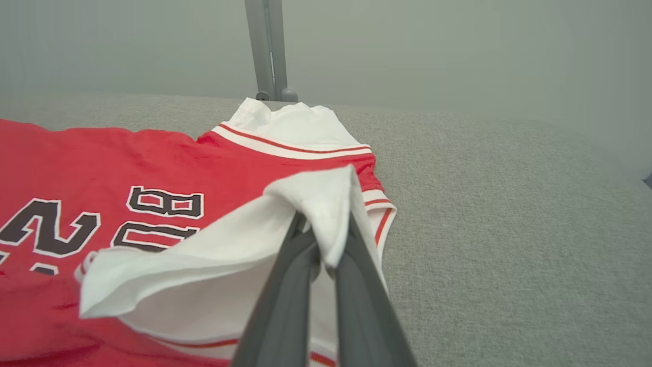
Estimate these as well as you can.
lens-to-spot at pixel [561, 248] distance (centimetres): 21.2
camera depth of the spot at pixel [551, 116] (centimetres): 60.2
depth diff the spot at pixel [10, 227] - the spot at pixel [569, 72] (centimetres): -34.2
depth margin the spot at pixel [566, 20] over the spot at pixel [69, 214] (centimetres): 27.0
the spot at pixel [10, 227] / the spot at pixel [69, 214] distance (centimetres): 4.0
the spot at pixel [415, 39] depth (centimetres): 52.4
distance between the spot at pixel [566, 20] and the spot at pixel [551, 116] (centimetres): 19.5
